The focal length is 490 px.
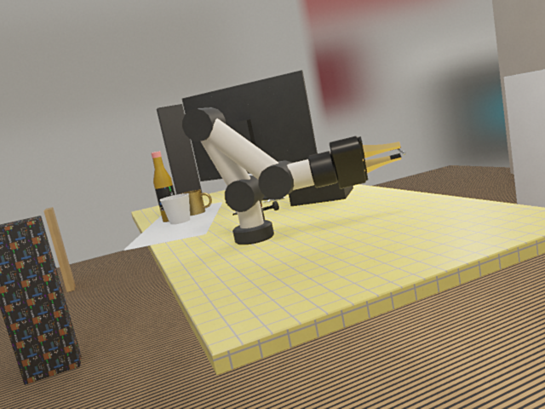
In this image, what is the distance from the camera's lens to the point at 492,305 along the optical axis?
2519mm

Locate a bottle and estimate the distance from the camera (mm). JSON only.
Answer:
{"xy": [162, 183], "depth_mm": 1622}

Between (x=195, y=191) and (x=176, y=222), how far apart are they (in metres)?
0.190

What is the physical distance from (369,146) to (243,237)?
13.67 inches

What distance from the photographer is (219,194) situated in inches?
81.87

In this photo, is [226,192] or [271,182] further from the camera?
[226,192]

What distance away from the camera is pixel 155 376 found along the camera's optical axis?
255.1 cm

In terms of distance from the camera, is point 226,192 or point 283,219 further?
point 283,219

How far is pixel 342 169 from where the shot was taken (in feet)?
3.327

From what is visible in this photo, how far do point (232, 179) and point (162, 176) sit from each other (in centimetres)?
57.8

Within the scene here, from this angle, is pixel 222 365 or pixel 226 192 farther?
pixel 226 192

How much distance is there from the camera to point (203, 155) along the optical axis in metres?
1.883

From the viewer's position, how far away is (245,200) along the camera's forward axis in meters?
1.103

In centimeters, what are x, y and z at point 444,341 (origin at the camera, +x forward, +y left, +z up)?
(226.8, -81.4, -64.6)

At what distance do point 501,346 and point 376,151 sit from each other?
1.566m

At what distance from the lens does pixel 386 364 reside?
7.162 feet

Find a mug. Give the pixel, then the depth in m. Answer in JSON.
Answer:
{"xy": [197, 202], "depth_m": 1.672}

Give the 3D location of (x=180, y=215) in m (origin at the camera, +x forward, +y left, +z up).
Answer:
(1.564, 0.287, -0.033)

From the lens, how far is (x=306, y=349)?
8.134 ft
